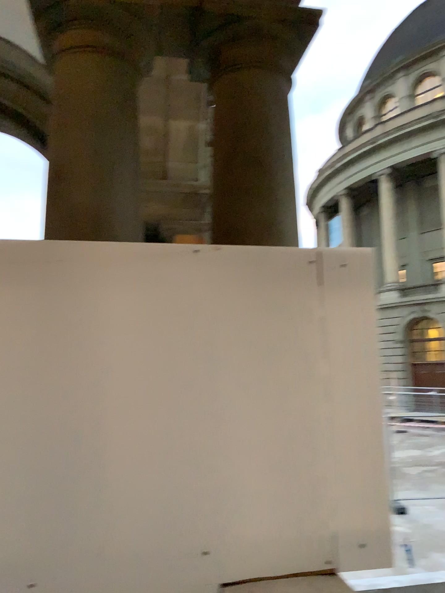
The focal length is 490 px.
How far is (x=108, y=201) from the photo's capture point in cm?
183

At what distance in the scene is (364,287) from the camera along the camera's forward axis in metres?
1.77

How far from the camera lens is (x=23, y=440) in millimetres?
1511

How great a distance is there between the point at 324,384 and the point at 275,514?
0.45 meters

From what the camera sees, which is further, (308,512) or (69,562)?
(308,512)

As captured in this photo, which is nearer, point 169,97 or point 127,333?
point 127,333

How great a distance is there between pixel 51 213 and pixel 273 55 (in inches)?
43.7

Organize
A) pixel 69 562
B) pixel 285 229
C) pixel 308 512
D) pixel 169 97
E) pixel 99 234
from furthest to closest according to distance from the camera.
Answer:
pixel 169 97, pixel 285 229, pixel 99 234, pixel 308 512, pixel 69 562

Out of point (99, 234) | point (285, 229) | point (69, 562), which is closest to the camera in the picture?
point (69, 562)

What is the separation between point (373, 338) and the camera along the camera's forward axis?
5.80ft

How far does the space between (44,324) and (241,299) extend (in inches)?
25.7

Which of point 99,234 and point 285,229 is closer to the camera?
point 99,234

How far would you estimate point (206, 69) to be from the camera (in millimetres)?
2201

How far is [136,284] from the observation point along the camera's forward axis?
1.65 m

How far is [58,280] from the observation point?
5.26 ft

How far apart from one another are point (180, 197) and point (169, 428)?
3635mm

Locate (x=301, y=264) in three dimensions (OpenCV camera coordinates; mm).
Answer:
(284, -93, 1755)

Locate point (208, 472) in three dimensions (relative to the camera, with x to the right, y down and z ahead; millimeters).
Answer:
(-42, 590, 1592)

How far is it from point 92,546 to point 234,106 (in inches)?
66.1

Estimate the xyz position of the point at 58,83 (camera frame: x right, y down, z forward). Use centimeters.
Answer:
(-62, -79, 188)

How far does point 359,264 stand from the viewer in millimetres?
1784

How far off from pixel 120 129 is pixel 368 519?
1674 mm

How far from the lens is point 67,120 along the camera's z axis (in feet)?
6.12
